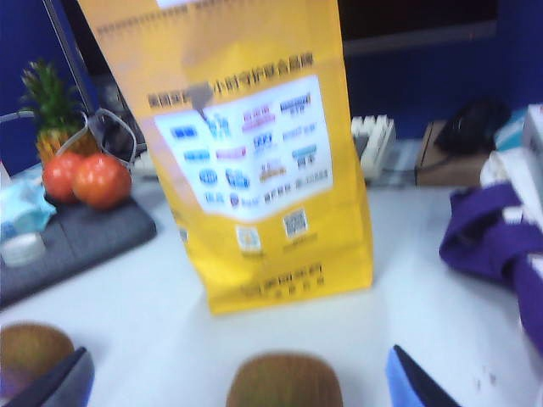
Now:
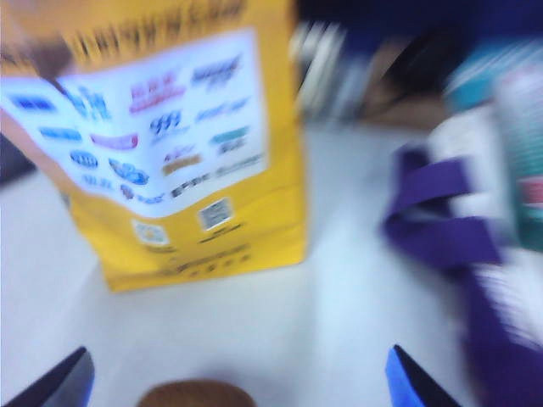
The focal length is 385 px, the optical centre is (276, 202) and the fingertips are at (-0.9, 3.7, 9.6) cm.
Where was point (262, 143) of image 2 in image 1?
[327, 160]
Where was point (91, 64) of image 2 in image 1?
[222, 98]
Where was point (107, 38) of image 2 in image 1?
[232, 82]
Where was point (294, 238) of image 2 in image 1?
[362, 261]
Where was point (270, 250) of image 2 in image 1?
[341, 272]
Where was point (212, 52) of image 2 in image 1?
[292, 90]
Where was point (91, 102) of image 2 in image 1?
[220, 124]
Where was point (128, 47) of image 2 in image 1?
[244, 87]
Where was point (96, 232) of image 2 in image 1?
[204, 259]
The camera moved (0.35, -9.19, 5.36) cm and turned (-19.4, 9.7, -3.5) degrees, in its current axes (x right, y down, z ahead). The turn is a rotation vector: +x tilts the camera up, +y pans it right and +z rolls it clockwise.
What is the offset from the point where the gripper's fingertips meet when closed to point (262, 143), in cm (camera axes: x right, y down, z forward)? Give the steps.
Same point in image 1: (327, 160)
Lens distortion: small
With the camera's turn undone = (327, 160) rotated by (19.4, -9.7, 3.5) degrees = (270, 20)
Shift in y = 20 − 143 = -123 px
Pixels from centre = 20 − 202 = -182 px
Depth = (focal length × move down − pixels from centre × move ahead) ÷ shift = (385 × (-9.19) − (-182) × 5.36) ÷ (-123) = (-3538.15 − (-975.52)) ÷ (-123) = -2562.63 ÷ (-123) = 20.8 cm
Right of the camera = (x − centre x) × depth ÷ focal length = (262 − 276) × 20.8 ÷ 385 = -0.8 cm
Down from the camera = (y − centre y) × depth ÷ focal length = (143 − 202) × 20.8 ÷ 385 = -3.2 cm
From the fingertips = (right, down, depth) − fingertips = (-0.8, -3.2, 20.8) − (-0.9, 3.7, 9.6) = (0.1, -6.9, 11.2) cm
Is that point where the fingertips would close? no
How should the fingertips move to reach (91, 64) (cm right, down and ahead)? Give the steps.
Same point in image 1: (222, 98)
Lens distortion: small
With the camera's turn undone = (222, 98) rotated by (19.4, -9.7, 3.5) degrees = (149, -78)
Shift in y = -78 − 64 = -142 px
Pixels from centre = -78 − 202 = -280 px
Depth = (focal length × move down − pixels from centre × move ahead) ÷ shift = (385 × (-9.19) − (-280) × 5.36) ÷ (-142) = (-3538.15 − (-1500.8)) ÷ (-142) = -2037.35 ÷ (-142) = 14.3 cm
Right of the camera = (x − centre x) × depth ÷ focal length = (91 − 276) × 14.3 ÷ 385 = -6.9 cm
Down from the camera = (y − centre y) × depth ÷ focal length = (64 − 202) × 14.3 ÷ 385 = -5.1 cm
From the fingertips = (right, down, depth) − fingertips = (-6.9, -5.1, 14.3) − (-0.9, 3.7, 9.6) = (-6.0, -8.8, 4.7) cm
Is that point where the fingertips would close? no
